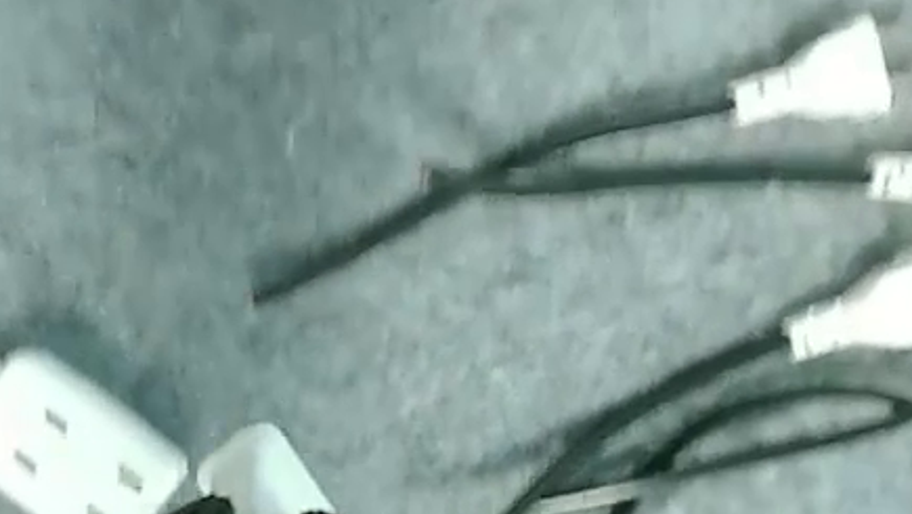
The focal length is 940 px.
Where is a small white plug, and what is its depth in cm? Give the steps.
Position in the image: (839, 78)
Endpoints: (760, 72), (886, 66)
Span in pixels = √((886 − 760)² + (72 − 66)²) = 126 px
True span ≈ 3.3 cm
Distance = focal length × true span / span in pixels = 940 × 3.3 / 126 = 24.6 cm
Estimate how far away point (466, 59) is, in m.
0.238
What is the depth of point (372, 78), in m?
0.237
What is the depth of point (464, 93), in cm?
23.9
